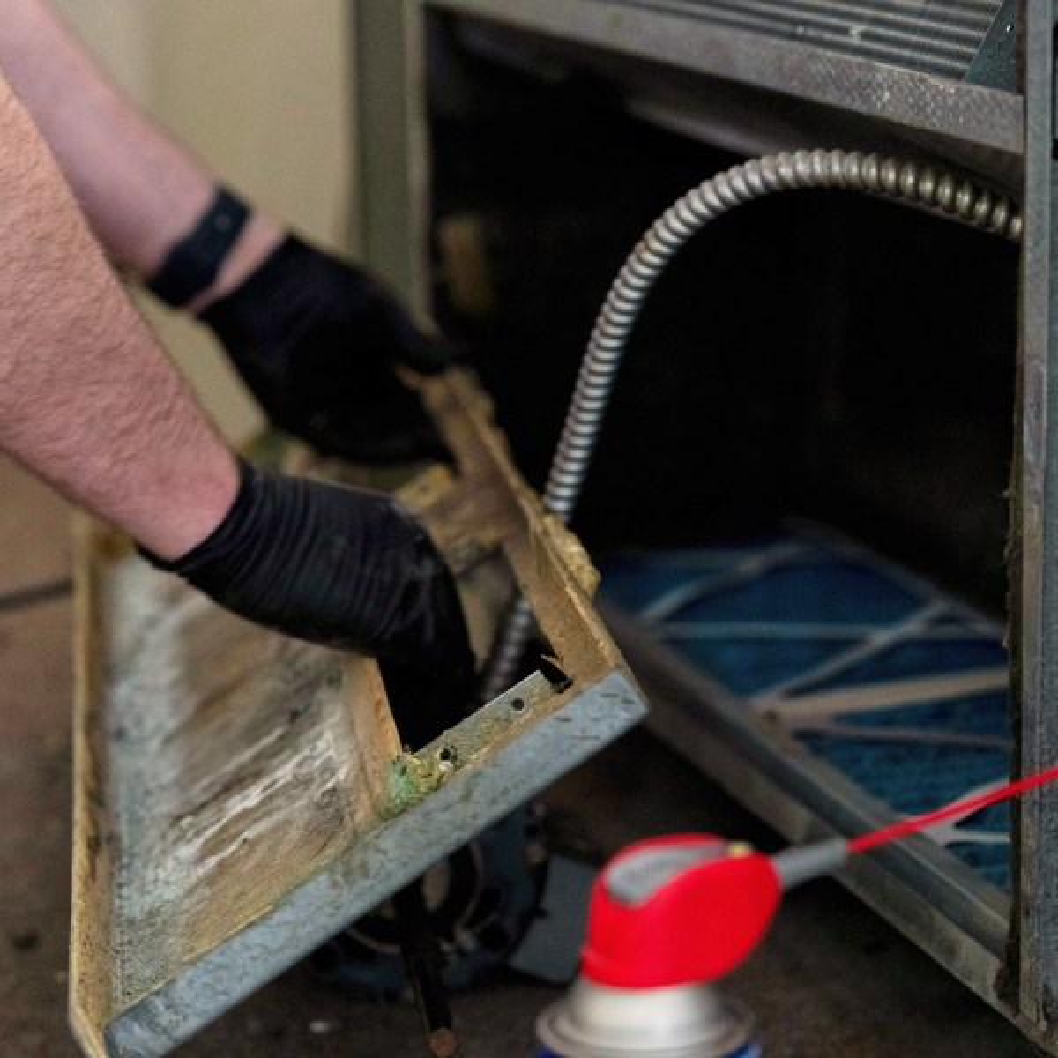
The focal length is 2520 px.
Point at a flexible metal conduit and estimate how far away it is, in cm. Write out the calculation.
Location: (656, 261)
Endpoints: (482, 685), (873, 156)
Apparent span = √((873 - 482)² + (685 - 156)²) = 658 px
Physical span ≈ 37.0 cm
Distance from the camera = focal length × physical span / apparent span = 2520 × 37.0 / 658 = 141.7 cm
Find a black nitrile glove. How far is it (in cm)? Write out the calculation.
Location: (342, 588)
Endpoints: (233, 510), (473, 672)
Apparent span = √((473 - 233)² + (672 - 510)²) = 290 px
Physical span ≈ 16.4 cm
Distance from the camera = focal length × physical span / apparent span = 2520 × 16.4 / 290 = 142.5 cm
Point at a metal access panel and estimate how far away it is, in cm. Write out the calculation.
Location: (298, 755)
Endpoints: (71, 951), (563, 533)
Apparent span = √((563 - 71)² + (951 - 533)²) = 646 px
Physical span ≈ 35.4 cm
Distance from the camera = focal length × physical span / apparent span = 2520 × 35.4 / 646 = 138.1 cm
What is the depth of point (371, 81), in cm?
205.1
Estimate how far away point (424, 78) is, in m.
1.93
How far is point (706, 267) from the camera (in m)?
1.94
